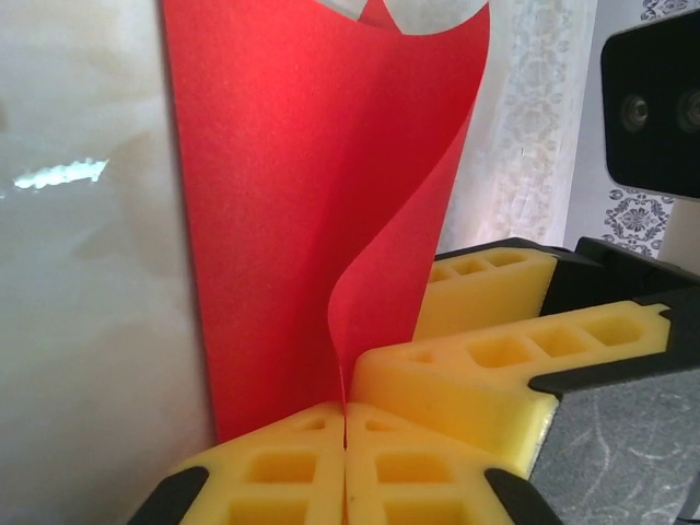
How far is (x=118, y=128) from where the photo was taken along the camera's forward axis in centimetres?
5.9

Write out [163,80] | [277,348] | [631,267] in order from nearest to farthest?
1. [163,80]
2. [277,348]
3. [631,267]

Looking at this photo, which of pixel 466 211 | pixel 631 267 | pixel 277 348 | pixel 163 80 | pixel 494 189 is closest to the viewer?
pixel 163 80

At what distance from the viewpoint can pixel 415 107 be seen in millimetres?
102

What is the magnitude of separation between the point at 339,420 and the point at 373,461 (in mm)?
15

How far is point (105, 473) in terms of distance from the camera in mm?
67

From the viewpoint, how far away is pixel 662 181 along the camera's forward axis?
4.21 inches

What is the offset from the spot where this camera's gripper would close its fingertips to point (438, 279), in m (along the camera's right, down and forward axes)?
(0.025, -0.031, 0.021)

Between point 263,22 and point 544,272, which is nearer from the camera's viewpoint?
point 263,22

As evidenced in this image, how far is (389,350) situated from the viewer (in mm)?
88

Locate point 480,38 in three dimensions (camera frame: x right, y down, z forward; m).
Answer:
(0.036, -0.060, 0.112)

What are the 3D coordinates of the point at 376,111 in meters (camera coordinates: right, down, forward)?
(0.008, -0.035, 0.098)

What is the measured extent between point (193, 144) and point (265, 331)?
0.037 metres

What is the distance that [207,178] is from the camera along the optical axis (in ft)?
0.232

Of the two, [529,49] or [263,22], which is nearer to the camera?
[263,22]

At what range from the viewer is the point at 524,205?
0.957 feet

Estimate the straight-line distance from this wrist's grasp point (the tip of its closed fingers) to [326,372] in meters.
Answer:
0.012

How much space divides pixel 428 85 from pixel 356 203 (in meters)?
0.035

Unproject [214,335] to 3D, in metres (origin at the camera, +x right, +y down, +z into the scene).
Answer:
(-0.023, 0.012, 0.078)

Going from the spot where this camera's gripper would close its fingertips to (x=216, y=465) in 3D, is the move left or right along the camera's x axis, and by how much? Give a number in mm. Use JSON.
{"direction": "left", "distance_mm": 20}

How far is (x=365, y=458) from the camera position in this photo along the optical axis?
0.218ft

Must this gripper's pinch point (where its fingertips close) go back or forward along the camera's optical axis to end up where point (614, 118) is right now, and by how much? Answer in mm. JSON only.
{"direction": "forward", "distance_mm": 21}

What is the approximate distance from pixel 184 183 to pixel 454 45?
0.258 ft

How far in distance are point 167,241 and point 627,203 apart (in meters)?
0.618

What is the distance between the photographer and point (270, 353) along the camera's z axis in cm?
8.7

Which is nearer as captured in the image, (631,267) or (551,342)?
(551,342)

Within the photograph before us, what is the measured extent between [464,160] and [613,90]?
0.068 meters
